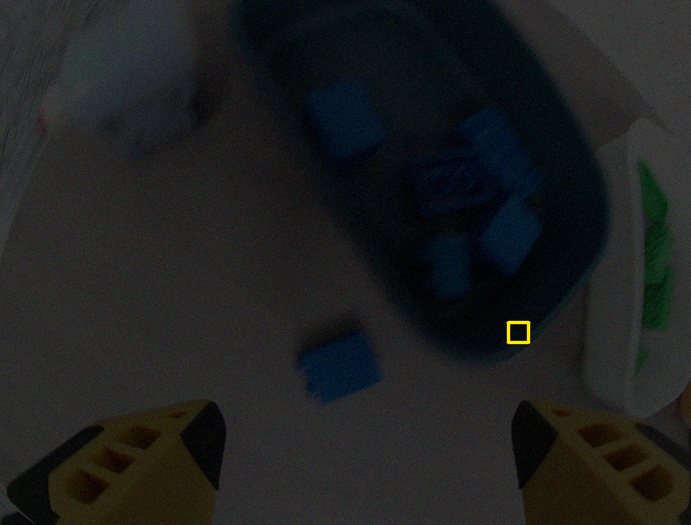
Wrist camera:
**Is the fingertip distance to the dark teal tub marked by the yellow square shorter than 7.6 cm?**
no

